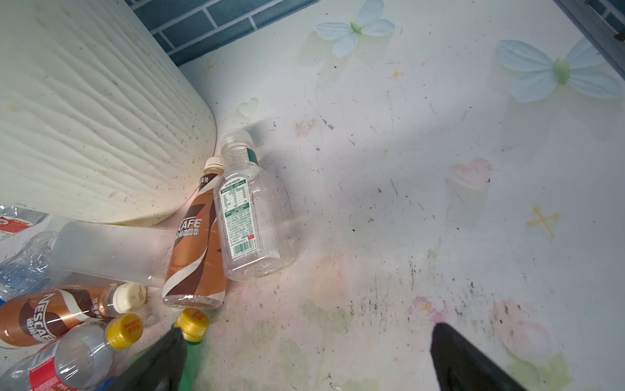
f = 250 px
What depth would a depth sensor at the camera report for the spot at (x=287, y=13) in mm?
The z-distance from the camera to the spot at (x=287, y=13) is 453 mm.

In this picture, how far from the camera is the spot at (x=301, y=198) in mm?
The spot at (x=301, y=198) lies at roughly 296 mm from the camera.

How far is the spot at (x=75, y=190) located from the spot at (x=467, y=145) in mm?
The 3D distance between the spot at (x=75, y=190) and the spot at (x=467, y=145) comes to 397 mm.

Relative to the camera, is the spot at (x=188, y=45) nearer than the spot at (x=290, y=326)?
nope

what depth is the spot at (x=467, y=145) at
(in mm)
Judging by eye, the spot at (x=467, y=145) is 267 mm from the camera.

So how far is the spot at (x=301, y=198) from the spot at (x=290, y=326) in mm?
The Euclidean distance from the spot at (x=301, y=198) to the spot at (x=290, y=326) measures 129 mm.

